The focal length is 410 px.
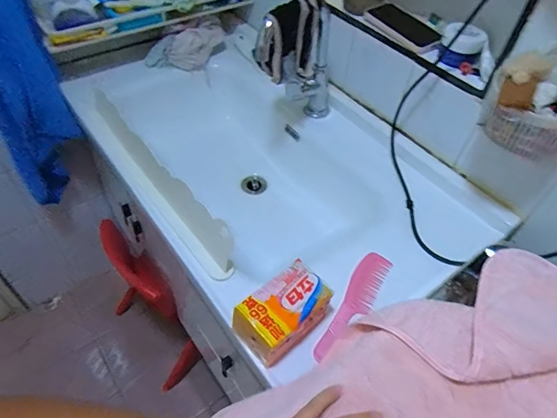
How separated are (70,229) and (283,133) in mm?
793

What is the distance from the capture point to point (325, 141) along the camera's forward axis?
0.867 meters

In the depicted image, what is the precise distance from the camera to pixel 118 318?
4.522ft

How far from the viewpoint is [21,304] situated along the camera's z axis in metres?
1.325

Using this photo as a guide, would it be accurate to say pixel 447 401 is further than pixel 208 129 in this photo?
No

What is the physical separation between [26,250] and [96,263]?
0.219m

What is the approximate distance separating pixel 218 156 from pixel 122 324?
76.1 cm

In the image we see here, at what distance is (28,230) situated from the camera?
1.210 m

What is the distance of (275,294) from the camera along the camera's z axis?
0.518 metres

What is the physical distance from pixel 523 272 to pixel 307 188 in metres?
0.467

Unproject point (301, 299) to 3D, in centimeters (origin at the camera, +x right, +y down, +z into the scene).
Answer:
(2.9, 11.5, 51.9)

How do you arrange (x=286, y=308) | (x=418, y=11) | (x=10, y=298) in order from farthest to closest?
(x=10, y=298) → (x=418, y=11) → (x=286, y=308)

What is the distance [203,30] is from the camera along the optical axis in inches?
37.20

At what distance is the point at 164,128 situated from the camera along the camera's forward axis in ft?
3.044

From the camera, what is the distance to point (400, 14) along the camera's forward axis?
2.595 feet

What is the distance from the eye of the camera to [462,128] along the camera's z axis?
28.05 inches

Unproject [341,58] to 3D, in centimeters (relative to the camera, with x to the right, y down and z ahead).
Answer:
(13.0, -30.8, 83.7)

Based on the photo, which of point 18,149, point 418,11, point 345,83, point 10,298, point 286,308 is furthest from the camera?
point 10,298

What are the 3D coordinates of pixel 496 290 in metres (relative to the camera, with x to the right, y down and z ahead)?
(0.248, 0.093, 0.467)

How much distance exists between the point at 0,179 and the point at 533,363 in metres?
1.174

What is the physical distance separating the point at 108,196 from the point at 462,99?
95.3cm

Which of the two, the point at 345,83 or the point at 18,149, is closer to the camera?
the point at 345,83

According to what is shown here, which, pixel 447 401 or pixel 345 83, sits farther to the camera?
pixel 345 83
